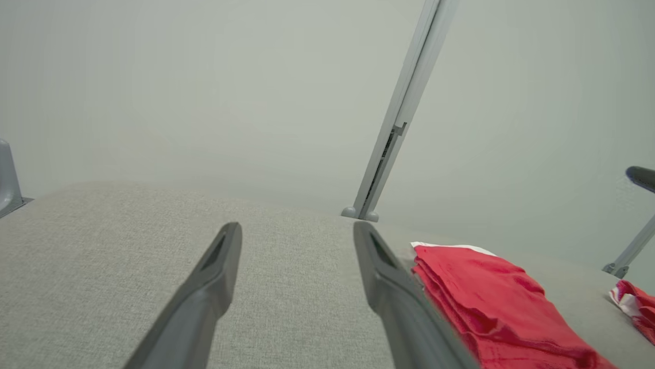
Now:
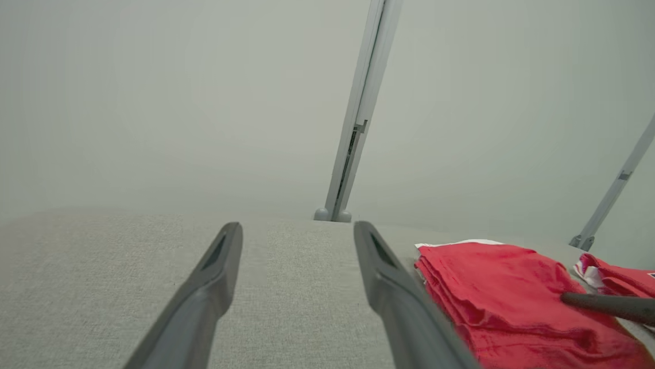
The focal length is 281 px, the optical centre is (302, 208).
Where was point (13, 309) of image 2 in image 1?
[73, 267]
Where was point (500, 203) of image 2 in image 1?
[534, 221]
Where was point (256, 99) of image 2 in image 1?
[299, 92]
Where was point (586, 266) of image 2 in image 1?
[623, 294]
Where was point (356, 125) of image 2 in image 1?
[395, 127]
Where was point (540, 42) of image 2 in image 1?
[596, 58]
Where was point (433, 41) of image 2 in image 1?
[484, 48]
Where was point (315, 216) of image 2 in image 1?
[342, 214]
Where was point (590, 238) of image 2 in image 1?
[624, 267]
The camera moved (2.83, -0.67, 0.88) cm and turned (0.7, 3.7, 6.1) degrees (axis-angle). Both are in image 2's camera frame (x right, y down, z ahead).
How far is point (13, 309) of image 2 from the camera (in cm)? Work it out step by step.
In image 1: (73, 267)
Lens distortion: too large to triangulate
Depth ≈ 22.8 cm
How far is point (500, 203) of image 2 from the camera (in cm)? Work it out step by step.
In image 1: (534, 221)
Lens distortion: small
With the camera's turn undone = (534, 221) rotated by (-0.7, -3.7, -6.1) degrees = (505, 201)
Disparity in x = 505 − 500 = 5 px, too small to triangulate
Depth ≈ 91.5 cm
